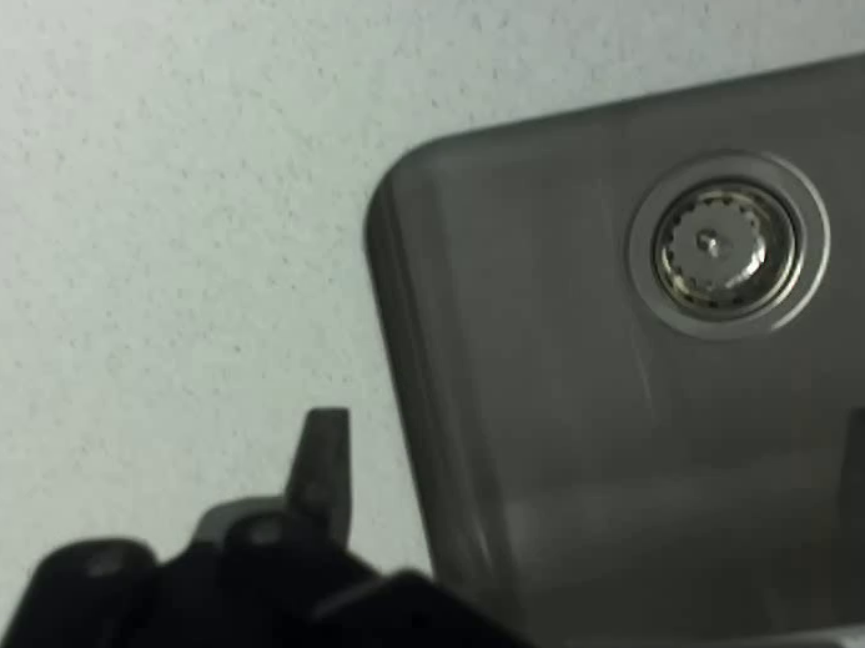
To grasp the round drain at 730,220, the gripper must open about 0.117 m.
